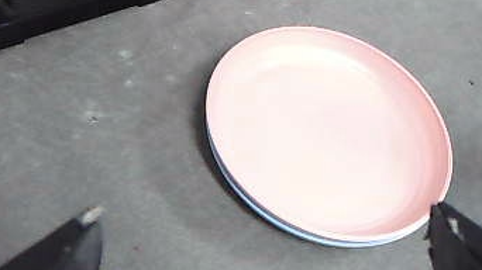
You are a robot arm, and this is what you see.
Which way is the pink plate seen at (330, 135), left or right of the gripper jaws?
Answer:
Right
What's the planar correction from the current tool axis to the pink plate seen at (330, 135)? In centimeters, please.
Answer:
5.1 centimeters right, then 16.2 centimeters down
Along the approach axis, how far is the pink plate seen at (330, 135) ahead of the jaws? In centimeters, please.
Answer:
Roughly 36.8 centimeters
